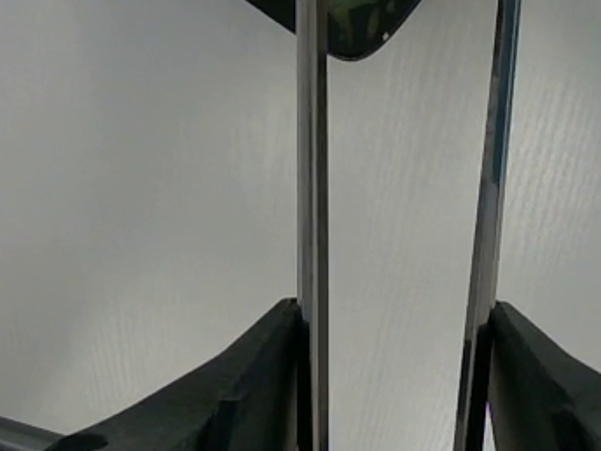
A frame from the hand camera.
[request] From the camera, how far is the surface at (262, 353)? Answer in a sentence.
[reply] From where the picture was taken, the surface at (262, 353) is about 0.113 m away.
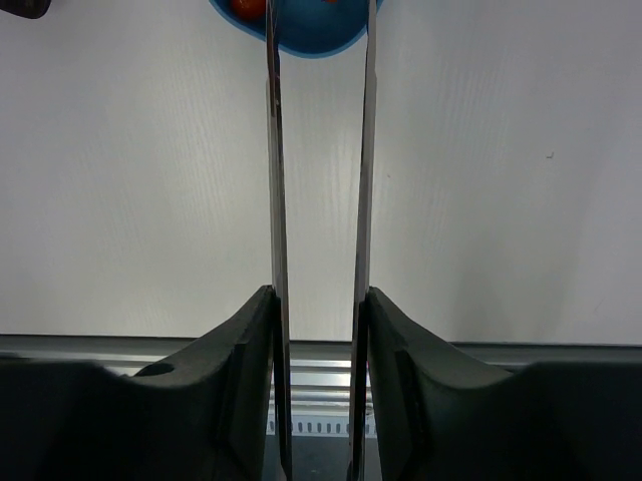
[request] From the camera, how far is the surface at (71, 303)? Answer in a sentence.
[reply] From where the picture was taken, the surface at (71, 303) is about 0.376 m away.
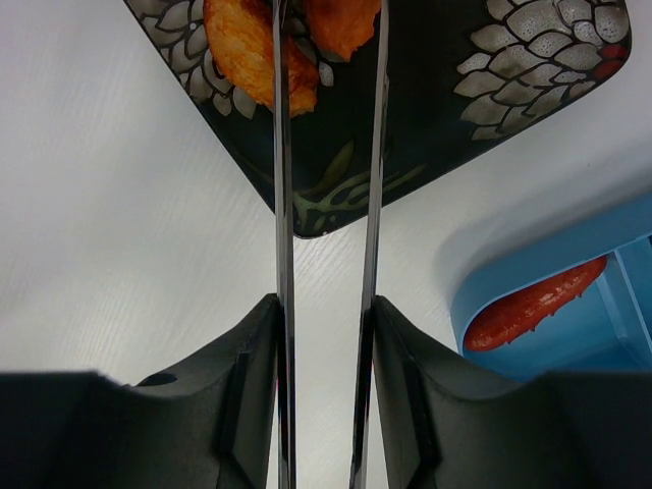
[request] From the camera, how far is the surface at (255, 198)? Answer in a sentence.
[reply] From where the picture was taken, the surface at (255, 198) is about 0.252 m away.
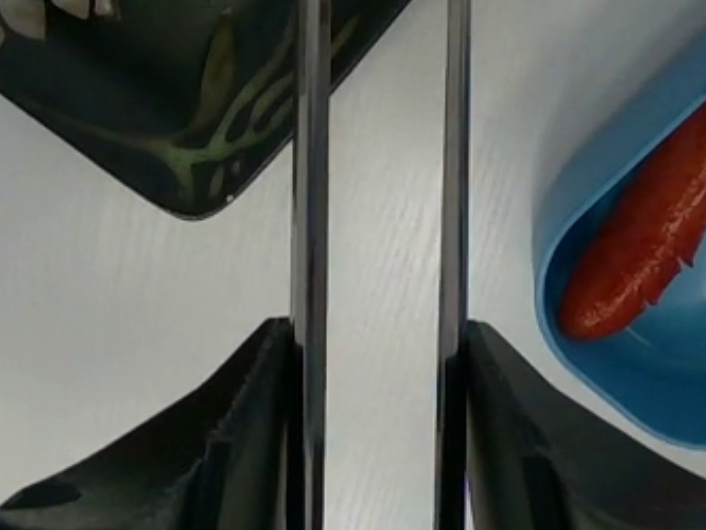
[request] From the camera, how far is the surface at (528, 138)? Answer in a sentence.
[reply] From where the picture was taken, the surface at (528, 138) is about 0.259 m away.
